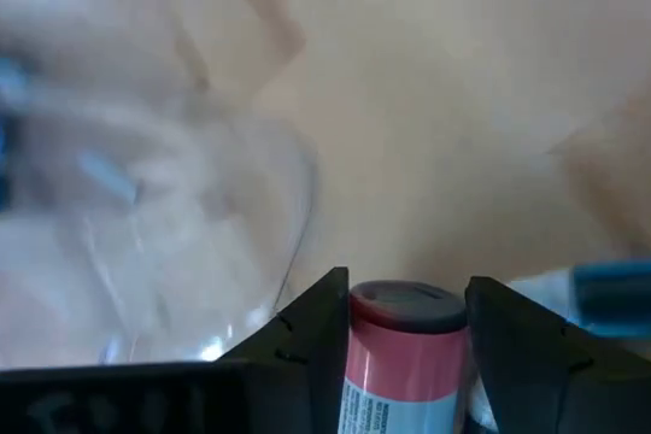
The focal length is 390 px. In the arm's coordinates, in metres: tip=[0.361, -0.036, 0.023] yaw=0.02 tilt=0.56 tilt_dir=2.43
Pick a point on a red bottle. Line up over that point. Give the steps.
Red bottle: pixel (398, 359)
Where the gripper would land: (415, 288)
Gap right in the picture ≈ 0.001 m
Gap up in the picture ≈ -0.015 m
Picture right, in the arm's axes = (cos(yaw), sin(yaw)) = (cos(0.02), sin(0.02)) = (1.000, 0.020)
Picture up, in the arm's axes = (-sin(yaw), cos(yaw)) = (-0.020, 1.000)
Move = gap right × picture right + gap up × picture up = 0.001 × (1.000, 0.020) + (-0.015) × (-0.020, 1.000) = (0.001, -0.015) m
New position = tip + move = (0.361, -0.036) + (0.001, -0.015) = (0.362, -0.051) m
Length of the move = √(0.001² + (-0.015)²) = 0.015 m
Already lined up (within 0.02 m)? 0.015 < 0.02, so yes
